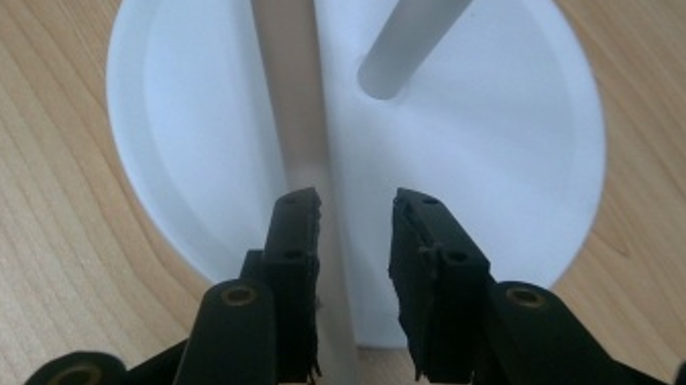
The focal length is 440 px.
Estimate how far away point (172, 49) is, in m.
0.17
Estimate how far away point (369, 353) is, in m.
0.16
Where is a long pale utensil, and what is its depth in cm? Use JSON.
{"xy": [292, 94], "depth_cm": 16.3}
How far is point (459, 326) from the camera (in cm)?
7.6
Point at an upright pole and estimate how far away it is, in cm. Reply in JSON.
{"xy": [426, 25], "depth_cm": 13.8}
